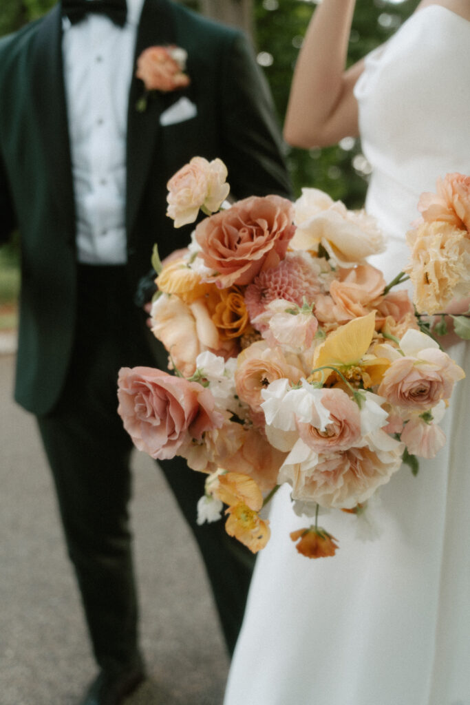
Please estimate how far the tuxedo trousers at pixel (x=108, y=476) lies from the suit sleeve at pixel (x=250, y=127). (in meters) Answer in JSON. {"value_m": 0.85}
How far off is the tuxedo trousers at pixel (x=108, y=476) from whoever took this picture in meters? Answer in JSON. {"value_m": 2.30}
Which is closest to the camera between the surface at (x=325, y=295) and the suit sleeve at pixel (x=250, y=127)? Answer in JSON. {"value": "surface at (x=325, y=295)"}
